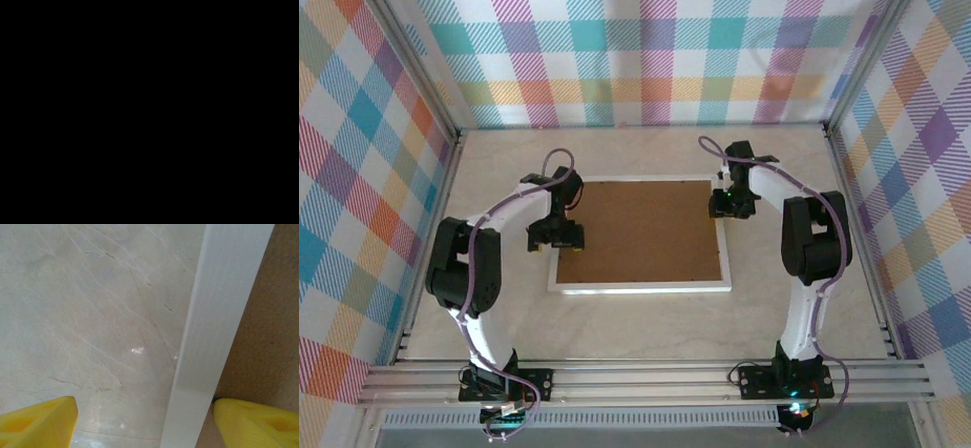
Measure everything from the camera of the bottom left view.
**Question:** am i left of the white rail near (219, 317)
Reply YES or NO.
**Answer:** YES

